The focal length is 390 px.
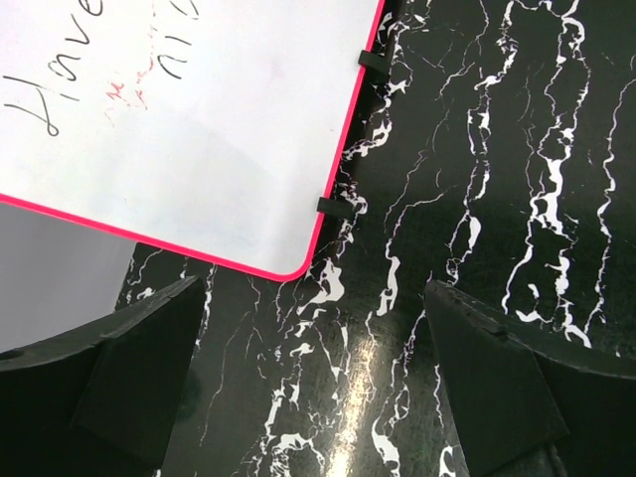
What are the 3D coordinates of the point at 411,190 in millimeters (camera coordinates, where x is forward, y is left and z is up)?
(345, -82, 46)

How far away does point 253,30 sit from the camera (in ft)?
1.080

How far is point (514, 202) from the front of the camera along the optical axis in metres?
0.315

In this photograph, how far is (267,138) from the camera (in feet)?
1.075

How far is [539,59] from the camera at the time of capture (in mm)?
334

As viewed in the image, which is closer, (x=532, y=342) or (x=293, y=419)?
(x=532, y=342)

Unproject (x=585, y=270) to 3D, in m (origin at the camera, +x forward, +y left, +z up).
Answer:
(0.287, -0.200, -0.021)

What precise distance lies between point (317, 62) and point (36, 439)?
34.6 centimetres

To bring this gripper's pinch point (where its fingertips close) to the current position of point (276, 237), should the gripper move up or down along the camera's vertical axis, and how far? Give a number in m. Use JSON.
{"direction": "up", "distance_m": 0.024}

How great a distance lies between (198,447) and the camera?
0.358 m

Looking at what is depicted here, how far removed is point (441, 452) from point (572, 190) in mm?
228

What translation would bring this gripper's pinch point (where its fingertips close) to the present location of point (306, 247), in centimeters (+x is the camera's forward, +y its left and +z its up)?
(18.3, 0.9, 1.4)

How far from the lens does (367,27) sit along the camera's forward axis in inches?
14.32

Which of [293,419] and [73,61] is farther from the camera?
[293,419]

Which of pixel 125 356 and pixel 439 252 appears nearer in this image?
pixel 125 356

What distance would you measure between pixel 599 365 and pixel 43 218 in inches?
17.27

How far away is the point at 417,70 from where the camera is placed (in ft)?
1.214

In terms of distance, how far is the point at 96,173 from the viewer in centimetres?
28.5

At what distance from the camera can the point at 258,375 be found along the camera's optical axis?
1.161 ft

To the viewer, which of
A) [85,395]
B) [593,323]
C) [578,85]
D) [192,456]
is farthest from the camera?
[192,456]

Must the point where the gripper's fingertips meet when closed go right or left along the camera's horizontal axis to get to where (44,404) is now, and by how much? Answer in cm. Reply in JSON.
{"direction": "left", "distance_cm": 4.4}

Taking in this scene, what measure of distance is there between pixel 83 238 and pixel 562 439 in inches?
17.94

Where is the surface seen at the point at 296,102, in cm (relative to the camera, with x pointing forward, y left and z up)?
(33.8, 2.0, 12.2)

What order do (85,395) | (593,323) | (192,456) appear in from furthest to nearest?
1. (192,456)
2. (593,323)
3. (85,395)

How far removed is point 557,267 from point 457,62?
0.674ft

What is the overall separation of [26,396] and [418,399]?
11.54 inches

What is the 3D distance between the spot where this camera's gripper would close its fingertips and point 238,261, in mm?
177
